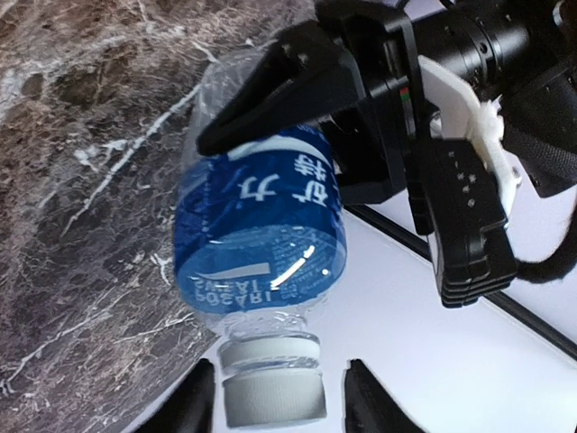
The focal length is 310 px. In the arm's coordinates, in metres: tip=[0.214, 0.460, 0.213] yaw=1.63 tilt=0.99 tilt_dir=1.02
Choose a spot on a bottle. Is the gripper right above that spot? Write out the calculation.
Bottle: at (261, 245)
Spot straight below the gripper: (53, 147)
Error right in the image ≈ 0.024 m
Error up in the image ≈ 0.028 m (as if seen from straight overhead; perspective puts the point's pixel below the landing spot)
Image right, in the arm's axes = (cos(yaw), sin(yaw)) = (cos(1.63), sin(1.63)) = (-0.059, 0.998)
Image up, in the arm's axes = (-sin(yaw), cos(yaw)) = (-0.998, -0.059)
Move = error right · image right + error up · image up = 0.024 · (-0.059, 0.998) + 0.028 · (-0.998, -0.059) = (-0.029, 0.022) m
New position = tip + move = (0.214, 0.460) + (-0.029, 0.022) = (0.185, 0.482) m
Distance to move = √((-0.029)² + 0.022²) = 0.036 m
Lined up (within 0.02 m)? 0.036 ≥ 0.02, so no
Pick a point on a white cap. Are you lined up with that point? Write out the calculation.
White cap: at (271, 396)
Spot straight below the gripper: (53, 147)
Error right in the image ≈ -0.008 m (as if seen from straight overhead; perspective puts the point's pixel right of the landing spot)
Error up in the image ≈ 0.023 m (as if seen from straight overhead; perspective puts the point's pixel below the landing spot)
Image right, in the arm's axes = (cos(yaw), sin(yaw)) = (cos(1.63), sin(1.63)) = (-0.059, 0.998)
Image up, in the arm's axes = (-sin(yaw), cos(yaw)) = (-0.998, -0.059)
Move = error right · image right + error up · image up = -0.008 · (-0.059, 0.998) + 0.023 · (-0.998, -0.059) = (-0.022, -0.009) m
New position = tip + move = (0.214, 0.460) + (-0.022, -0.009) = (0.192, 0.451) m
Distance to move = √((-0.022)² + (-0.009)²) = 0.024 m
Lined up (within 0.02 m)? 0.024 ≥ 0.02, so no
